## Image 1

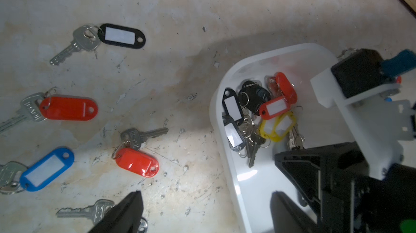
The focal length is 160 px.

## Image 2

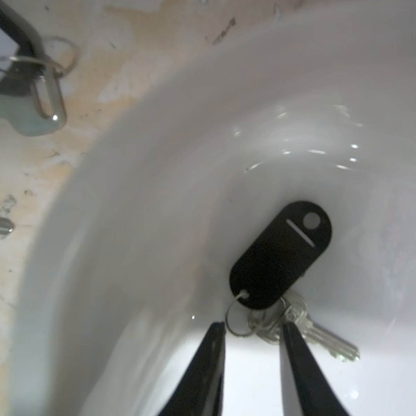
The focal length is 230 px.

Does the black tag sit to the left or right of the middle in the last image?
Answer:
right
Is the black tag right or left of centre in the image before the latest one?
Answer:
left
